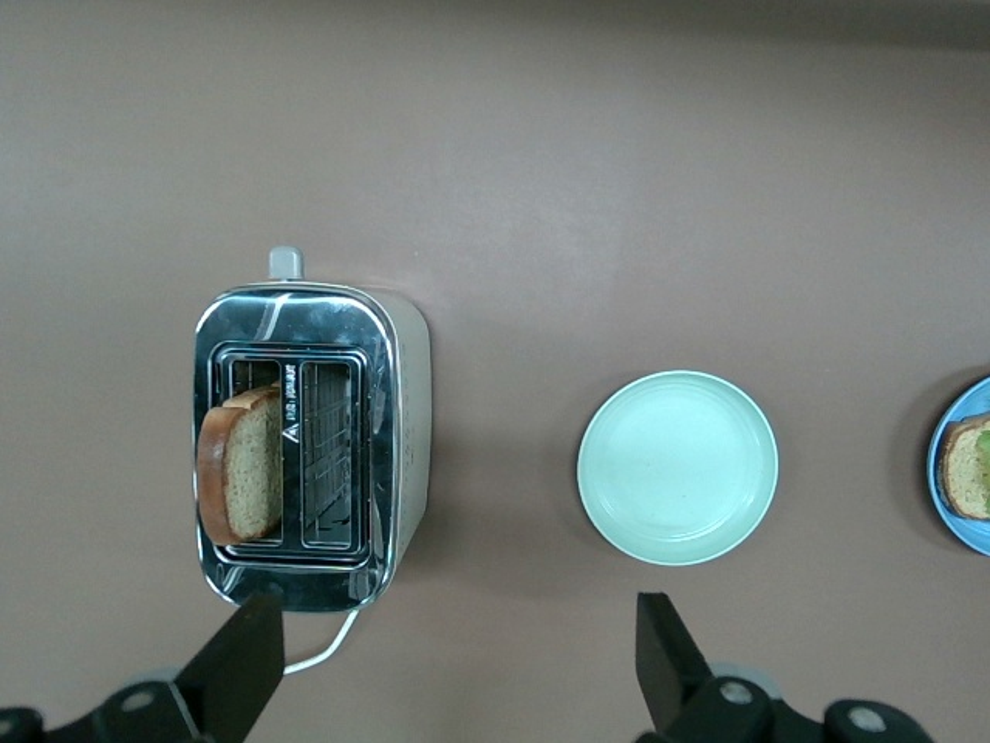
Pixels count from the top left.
lateral gap from the gripper to the toaster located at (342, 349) (mm):
left by 102
wrist-cam vertical offset from the gripper axis to the toaster (mm):
up by 60
the toast slice located at (238, 449) ahead of fingertips along the gripper's axis (mm):
245
lateral correction for the toast slice located at (238, 449) (mm):
left by 169
the toaster distance to camera (mm):
426
